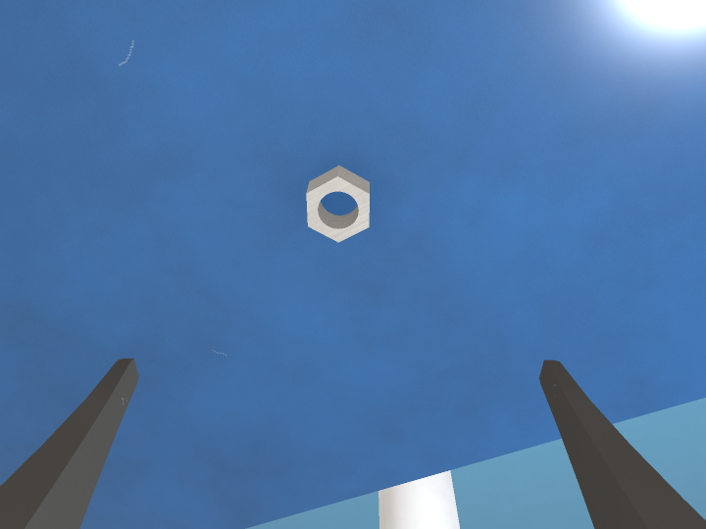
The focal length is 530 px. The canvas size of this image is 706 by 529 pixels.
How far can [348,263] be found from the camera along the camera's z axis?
24.6 centimetres

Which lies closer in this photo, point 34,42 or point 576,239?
point 34,42

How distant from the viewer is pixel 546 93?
0.21m

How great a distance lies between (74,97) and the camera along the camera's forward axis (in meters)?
0.21

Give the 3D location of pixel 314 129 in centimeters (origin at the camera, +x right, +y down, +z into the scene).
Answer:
(-1.6, -5.5, 21.5)

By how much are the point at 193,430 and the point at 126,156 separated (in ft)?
0.53

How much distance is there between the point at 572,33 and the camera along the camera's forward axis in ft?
0.64

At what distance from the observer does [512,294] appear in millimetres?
253

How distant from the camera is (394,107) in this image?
21.0cm

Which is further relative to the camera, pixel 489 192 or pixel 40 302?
pixel 40 302

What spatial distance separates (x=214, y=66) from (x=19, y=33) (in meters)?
0.07

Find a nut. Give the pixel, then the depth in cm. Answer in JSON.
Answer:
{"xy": [334, 221], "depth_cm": 22.8}

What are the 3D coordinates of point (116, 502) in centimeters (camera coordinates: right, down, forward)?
(-15.0, 15.1, 33.6)

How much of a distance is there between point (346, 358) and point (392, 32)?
0.16m

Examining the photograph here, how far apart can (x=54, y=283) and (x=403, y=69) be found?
0.19 meters

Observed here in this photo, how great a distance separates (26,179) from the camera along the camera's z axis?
0.23m

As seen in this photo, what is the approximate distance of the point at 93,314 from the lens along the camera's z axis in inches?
10.38

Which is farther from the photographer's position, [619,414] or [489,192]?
[619,414]
